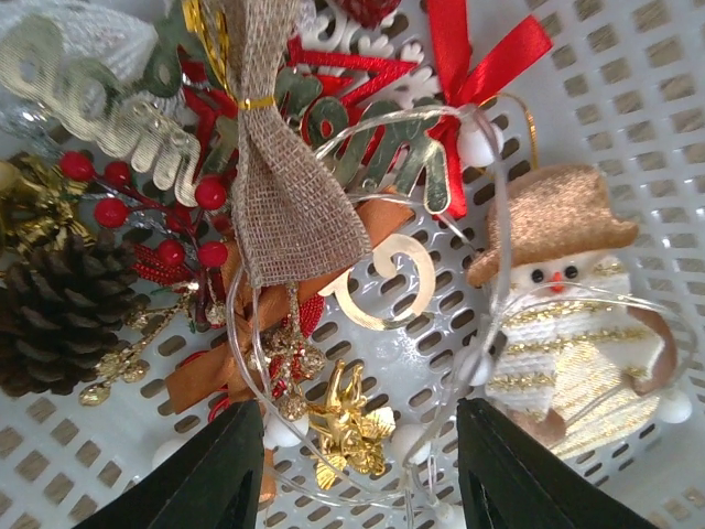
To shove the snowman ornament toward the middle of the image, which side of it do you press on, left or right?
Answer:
right
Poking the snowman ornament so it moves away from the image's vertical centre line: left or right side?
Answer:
left
